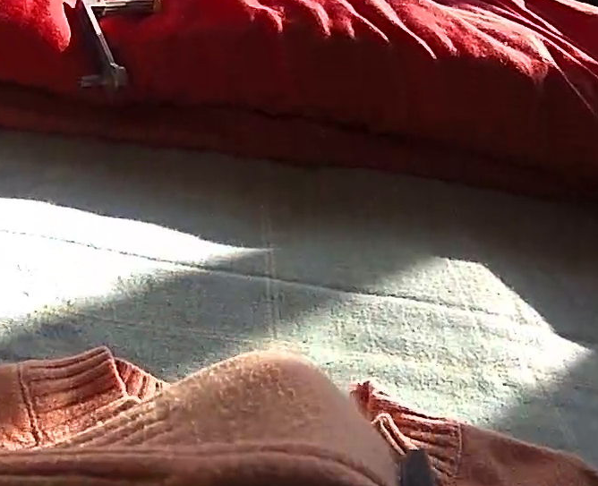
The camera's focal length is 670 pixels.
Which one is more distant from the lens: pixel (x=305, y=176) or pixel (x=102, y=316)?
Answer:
Pixel (x=305, y=176).
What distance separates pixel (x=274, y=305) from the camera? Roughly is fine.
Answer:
38 cm.
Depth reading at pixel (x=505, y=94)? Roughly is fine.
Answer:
57 cm.
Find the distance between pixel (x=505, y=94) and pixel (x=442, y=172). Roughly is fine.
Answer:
9 cm.
